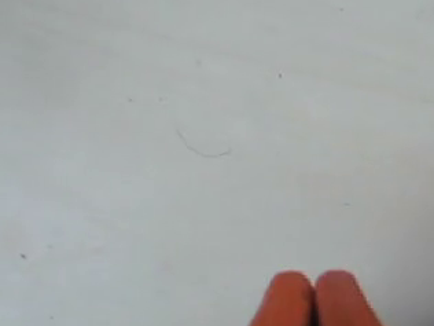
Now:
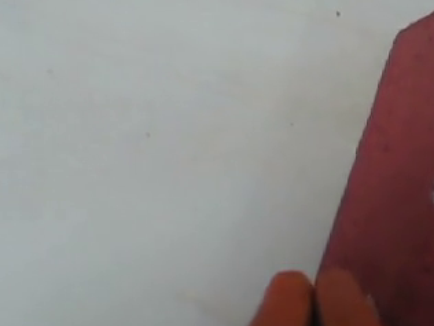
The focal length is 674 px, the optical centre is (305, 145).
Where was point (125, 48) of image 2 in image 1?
[330, 137]
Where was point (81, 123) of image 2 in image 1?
[297, 192]
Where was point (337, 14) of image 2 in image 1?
out of view
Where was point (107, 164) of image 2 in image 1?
[315, 224]
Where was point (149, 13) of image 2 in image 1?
[348, 110]
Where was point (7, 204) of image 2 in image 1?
[243, 251]
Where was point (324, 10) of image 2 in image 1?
out of view
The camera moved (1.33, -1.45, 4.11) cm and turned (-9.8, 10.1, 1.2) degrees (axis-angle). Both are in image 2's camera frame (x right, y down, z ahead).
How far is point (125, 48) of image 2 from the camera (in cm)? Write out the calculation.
In image 1: (330, 137)
Lens distortion: small
Without the rotation = (330, 137) rotated by (9.8, -10.1, -1.2) degrees = (208, 20)
Parallax in x = 208 − 125 = 83 px
Pixels from centre = 208 − 305 = -97 px
Depth = (focal length × move right − pixels from centre × move ahead) / parallax = (674 × 1.33 − (-97) × 4.11) / 83 = (896.42 − (-398.67)) / 83 = 1295.09 / 83 = 15.6 cm
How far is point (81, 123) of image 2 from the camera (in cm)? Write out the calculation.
In image 1: (297, 192)
Lens distortion: small
Without the rotation = (297, 192) rotated by (9.8, -10.1, -1.2) degrees = (176, 77)
Parallax in x = 176 − 81 = 95 px
Pixels from centre = 176 − 305 = -129 px
Depth = (focal length × move right − pixels from centre × move ahead) / parallax = (674 × 1.33 − (-129) × 4.11) / 95 = (896.42 − (-530.19)) / 95 = 1426.61 / 95 = 15.0 cm
